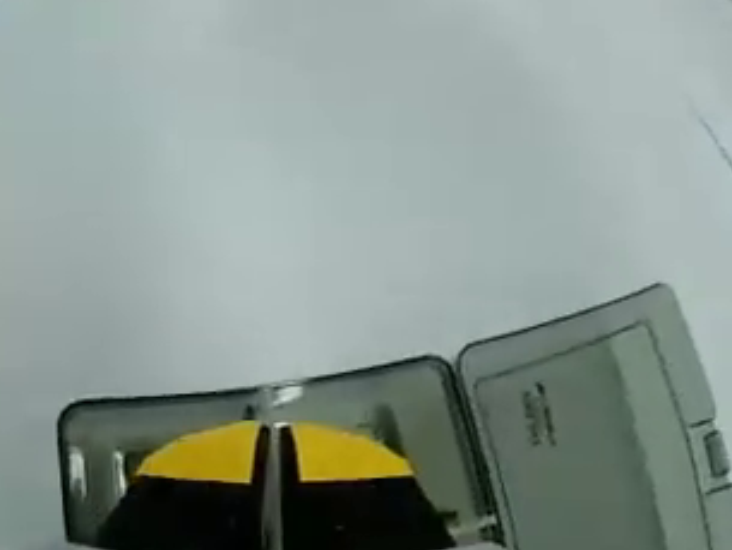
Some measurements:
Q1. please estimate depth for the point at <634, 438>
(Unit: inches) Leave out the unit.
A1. 6.9

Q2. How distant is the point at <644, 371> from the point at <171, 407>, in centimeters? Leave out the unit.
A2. 18.1

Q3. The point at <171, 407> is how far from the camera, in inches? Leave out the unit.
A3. 5.2

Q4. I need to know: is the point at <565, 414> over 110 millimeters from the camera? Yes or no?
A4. yes

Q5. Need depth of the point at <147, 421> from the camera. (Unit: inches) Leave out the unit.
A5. 5.0

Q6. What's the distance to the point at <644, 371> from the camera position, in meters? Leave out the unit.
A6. 0.190

